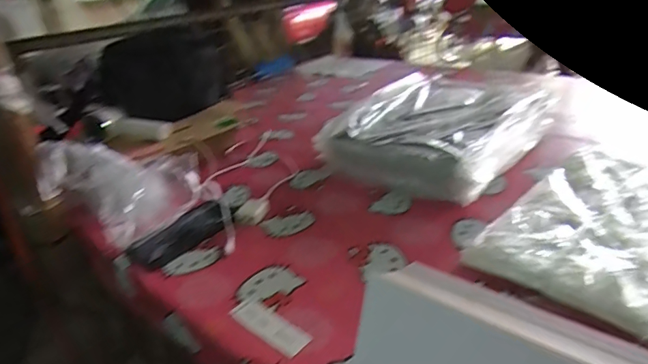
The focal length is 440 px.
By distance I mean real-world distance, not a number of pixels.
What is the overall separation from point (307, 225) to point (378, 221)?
0.107 metres

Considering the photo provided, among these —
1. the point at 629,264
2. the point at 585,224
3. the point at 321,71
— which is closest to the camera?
the point at 629,264

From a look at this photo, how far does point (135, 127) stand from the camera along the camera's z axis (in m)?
0.873

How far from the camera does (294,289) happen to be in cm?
55.1

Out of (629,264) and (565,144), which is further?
(565,144)

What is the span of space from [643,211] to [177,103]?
988mm

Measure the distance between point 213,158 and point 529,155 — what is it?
0.599 meters

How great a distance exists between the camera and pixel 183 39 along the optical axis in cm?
98.0

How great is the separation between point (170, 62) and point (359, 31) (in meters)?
1.122

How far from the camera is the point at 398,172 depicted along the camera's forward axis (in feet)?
2.362

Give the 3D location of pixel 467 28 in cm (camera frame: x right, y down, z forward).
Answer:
(73.7, -78.9, 228.0)

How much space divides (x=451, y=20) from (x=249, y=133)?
1606 millimetres

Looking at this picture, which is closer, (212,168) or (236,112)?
(212,168)

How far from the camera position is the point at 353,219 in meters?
0.674

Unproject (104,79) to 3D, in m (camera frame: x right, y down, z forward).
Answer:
(-0.454, -0.212, 0.919)

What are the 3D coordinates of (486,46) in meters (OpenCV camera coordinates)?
(0.834, -0.701, 2.287)

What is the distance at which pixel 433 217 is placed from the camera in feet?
2.176

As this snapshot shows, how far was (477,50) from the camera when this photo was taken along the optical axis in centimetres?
230.4

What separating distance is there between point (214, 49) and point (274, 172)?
0.375 m

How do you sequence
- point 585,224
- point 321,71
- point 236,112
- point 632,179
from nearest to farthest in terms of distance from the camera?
point 585,224 → point 632,179 → point 236,112 → point 321,71

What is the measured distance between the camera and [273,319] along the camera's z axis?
506 millimetres

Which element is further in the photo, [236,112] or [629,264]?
[236,112]

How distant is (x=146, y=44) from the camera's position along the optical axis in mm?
909
